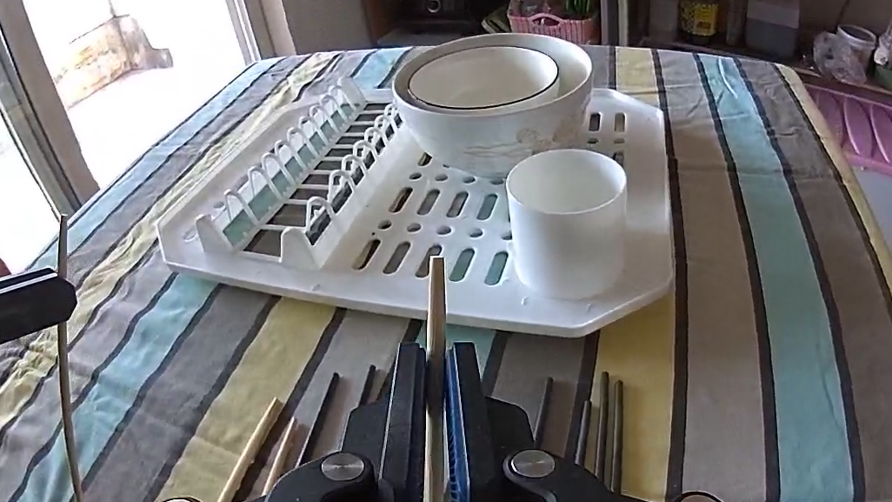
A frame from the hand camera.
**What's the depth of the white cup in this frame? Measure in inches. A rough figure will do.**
12 in

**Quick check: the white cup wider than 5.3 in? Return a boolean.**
false

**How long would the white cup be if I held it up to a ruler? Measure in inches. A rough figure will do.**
3 in

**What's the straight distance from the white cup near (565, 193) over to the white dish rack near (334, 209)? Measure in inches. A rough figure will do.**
7 in

